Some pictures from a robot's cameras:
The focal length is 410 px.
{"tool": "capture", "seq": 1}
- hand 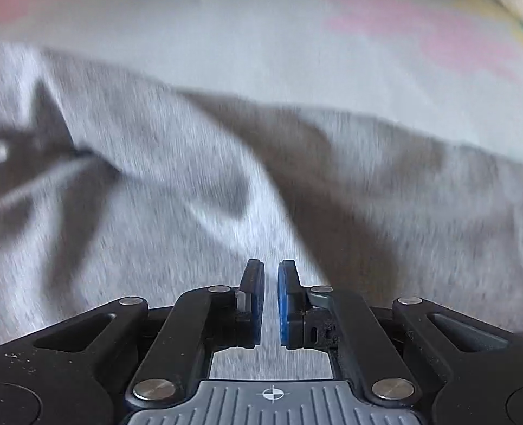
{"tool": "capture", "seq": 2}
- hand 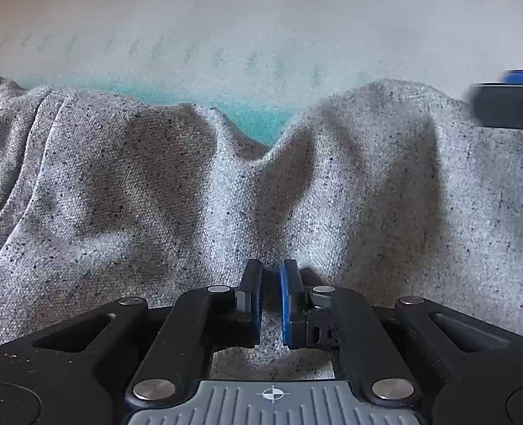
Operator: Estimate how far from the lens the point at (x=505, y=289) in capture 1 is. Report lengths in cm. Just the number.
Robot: 23.0
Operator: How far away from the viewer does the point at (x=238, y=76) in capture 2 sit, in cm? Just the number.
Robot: 24.5
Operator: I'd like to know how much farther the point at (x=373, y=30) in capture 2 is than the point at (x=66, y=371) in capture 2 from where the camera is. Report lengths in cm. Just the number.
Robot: 21.2
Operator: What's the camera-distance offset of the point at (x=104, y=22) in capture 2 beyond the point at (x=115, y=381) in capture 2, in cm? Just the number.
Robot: 18.5
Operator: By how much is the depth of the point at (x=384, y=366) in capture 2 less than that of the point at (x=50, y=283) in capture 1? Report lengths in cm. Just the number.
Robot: 12.2
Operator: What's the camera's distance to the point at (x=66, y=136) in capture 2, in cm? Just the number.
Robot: 17.6
